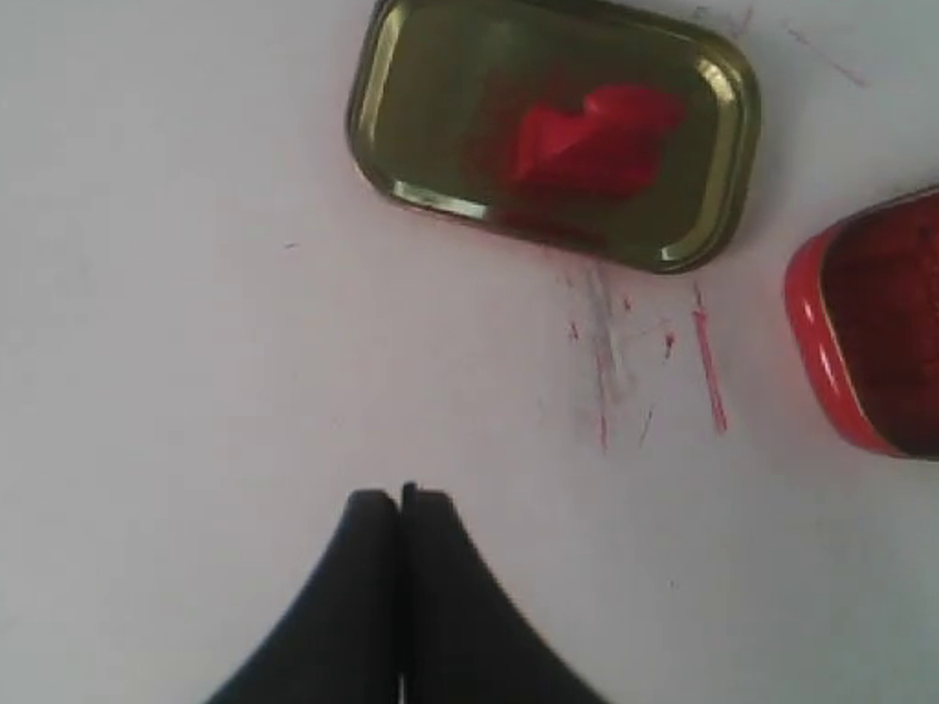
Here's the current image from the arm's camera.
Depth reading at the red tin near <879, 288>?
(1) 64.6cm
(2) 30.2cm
2
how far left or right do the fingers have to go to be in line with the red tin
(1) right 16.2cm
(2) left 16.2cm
1
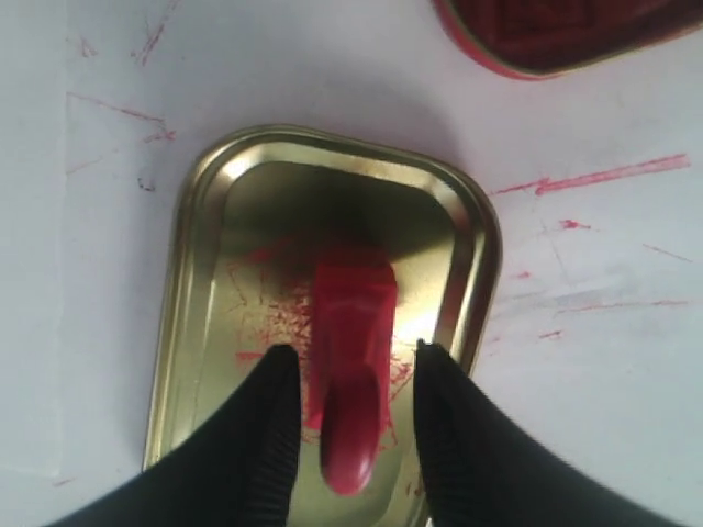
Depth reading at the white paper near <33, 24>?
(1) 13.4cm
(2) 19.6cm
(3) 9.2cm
1
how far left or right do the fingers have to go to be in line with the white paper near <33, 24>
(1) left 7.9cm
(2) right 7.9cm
1
